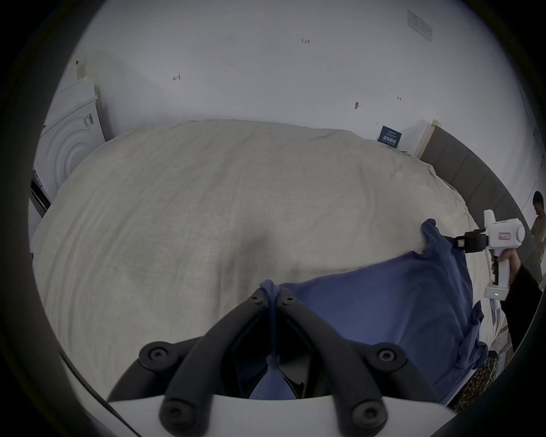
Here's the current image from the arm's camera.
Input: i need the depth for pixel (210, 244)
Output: 23.1 centimeters
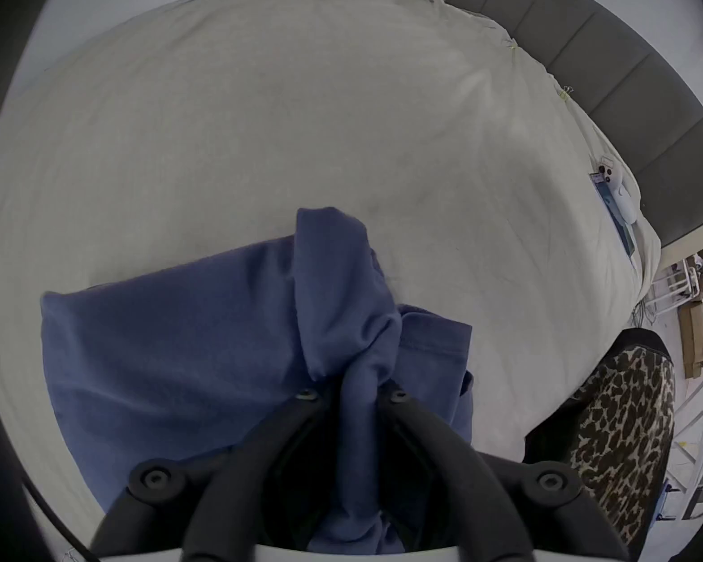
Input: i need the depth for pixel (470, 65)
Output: 26.5 centimeters
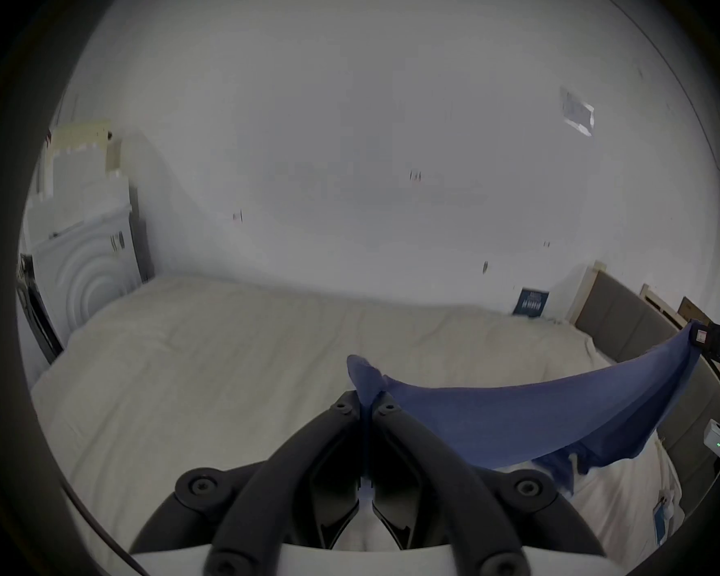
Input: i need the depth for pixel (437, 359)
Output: 57.3 centimeters
